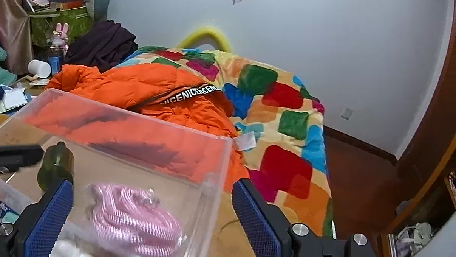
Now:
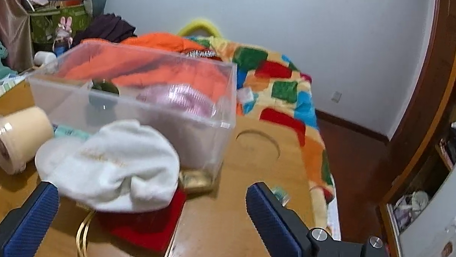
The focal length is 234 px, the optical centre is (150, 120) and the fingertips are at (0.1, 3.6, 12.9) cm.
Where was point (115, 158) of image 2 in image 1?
out of view
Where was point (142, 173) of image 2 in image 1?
out of view
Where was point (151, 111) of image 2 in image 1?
[93, 244]
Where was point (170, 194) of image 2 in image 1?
out of view
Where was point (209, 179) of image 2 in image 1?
out of view
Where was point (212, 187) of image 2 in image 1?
out of view
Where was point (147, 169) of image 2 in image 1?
out of view
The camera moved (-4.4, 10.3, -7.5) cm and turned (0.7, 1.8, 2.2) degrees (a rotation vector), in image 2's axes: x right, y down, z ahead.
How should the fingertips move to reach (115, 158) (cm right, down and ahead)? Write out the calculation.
Match in image 1: out of view, so can't triangulate
Depth by eye ~ 19.8 cm
Right of the camera = (x - centre x) * depth / focal length = (115 - 150) * 19.8 / 234 = -3.0 cm
Down from the camera = (y - centre y) * depth / focal length = (158 - 120) * 19.8 / 234 = 3.2 cm
From the fingertips = (right, down, depth) - fingertips = (-3.0, 3.2, 19.8) - (0.1, 3.6, 12.9) = (-3.1, -0.4, 6.9) cm
Between the fingers? no
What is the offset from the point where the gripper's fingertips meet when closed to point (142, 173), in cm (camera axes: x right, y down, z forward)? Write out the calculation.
Match in image 1: out of view, so can't triangulate
Depth by eye ~ 18.3 cm
Right of the camera = (x - centre x) * depth / focal length = (142 - 150) * 18.3 / 234 = -0.6 cm
Down from the camera = (y - centre y) * depth / focal length = (173 - 120) * 18.3 / 234 = 4.1 cm
From the fingertips = (right, down, depth) - fingertips = (-0.6, 4.1, 18.3) - (0.1, 3.6, 12.9) = (-0.7, 0.5, 5.4) cm
Between the fingers? no
